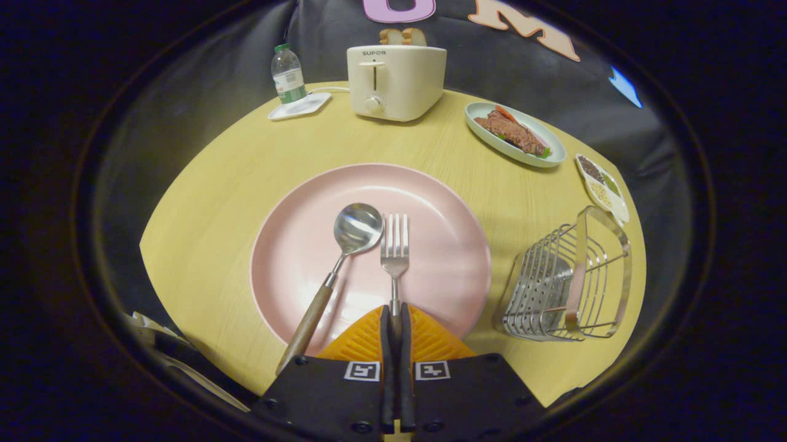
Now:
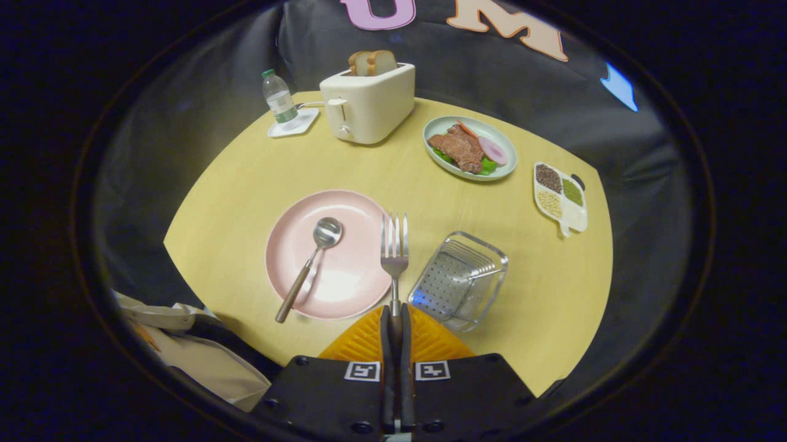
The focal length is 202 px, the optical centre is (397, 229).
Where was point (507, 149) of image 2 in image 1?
[548, 138]
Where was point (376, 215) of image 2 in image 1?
[436, 201]
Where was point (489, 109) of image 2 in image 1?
[512, 104]
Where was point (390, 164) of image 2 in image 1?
[432, 144]
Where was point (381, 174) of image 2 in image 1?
[424, 153]
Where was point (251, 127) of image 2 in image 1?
[249, 116]
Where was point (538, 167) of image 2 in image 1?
[580, 158]
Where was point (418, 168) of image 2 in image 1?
[468, 150]
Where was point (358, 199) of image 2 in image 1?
[405, 177]
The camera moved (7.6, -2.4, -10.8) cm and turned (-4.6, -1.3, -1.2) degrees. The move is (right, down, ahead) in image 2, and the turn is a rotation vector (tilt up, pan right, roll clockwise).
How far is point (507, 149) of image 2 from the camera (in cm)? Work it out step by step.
In image 1: (548, 138)
Lens distortion: too large to triangulate
Depth ≈ 36.7 cm
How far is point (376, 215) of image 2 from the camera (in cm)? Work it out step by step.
In image 1: (436, 201)
Lens distortion: small
With the camera's turn undone = (436, 201) rotated by (4.6, 1.3, 1.2) degrees = (442, 185)
Shift in x = 442 - 376 = 66 px
Pixels from centre = 442 - 397 = 45 px
Depth = (focal length × move right - pixels from centre × move ahead) / shift = (202 × 7.6 - 45 × (-10.8)) / 66 = (1535.2 - (-486)) / 66 = 2021.2 / 66 = 30.6 cm
